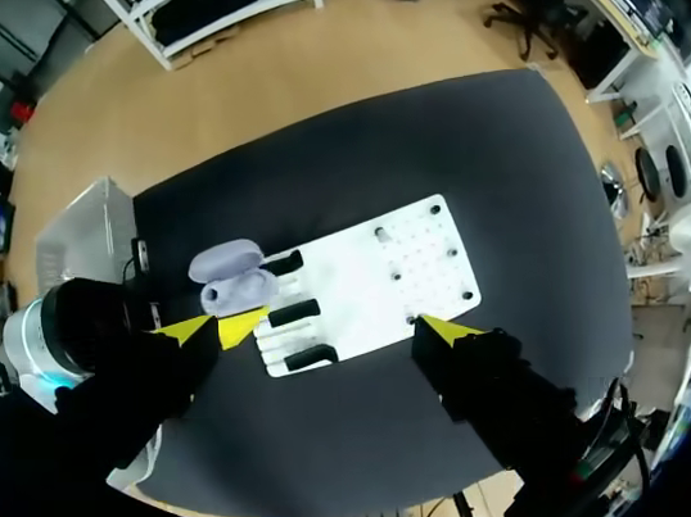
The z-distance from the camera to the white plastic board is 33.3 centimetres.
